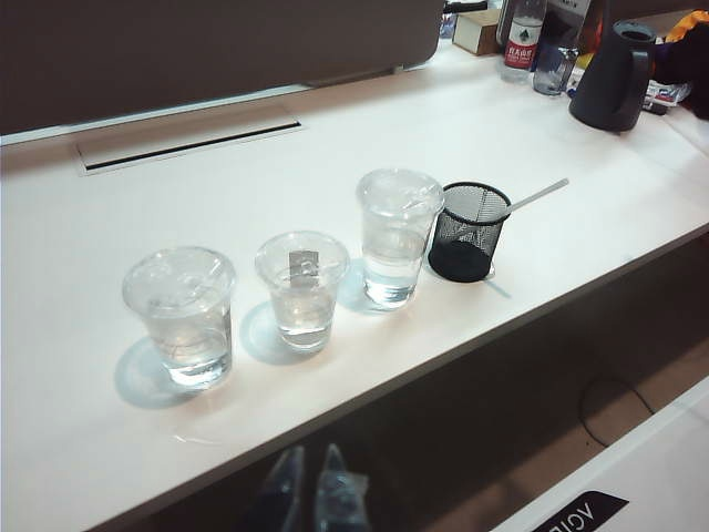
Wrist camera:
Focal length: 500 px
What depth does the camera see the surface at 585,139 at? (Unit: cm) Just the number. 98.4
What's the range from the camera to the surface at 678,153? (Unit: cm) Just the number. 96.2
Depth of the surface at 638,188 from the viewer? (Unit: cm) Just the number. 85.6
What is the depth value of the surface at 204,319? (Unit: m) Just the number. 0.442
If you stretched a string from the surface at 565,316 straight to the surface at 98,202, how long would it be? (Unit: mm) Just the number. 1403
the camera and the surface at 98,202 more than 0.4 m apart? Yes.
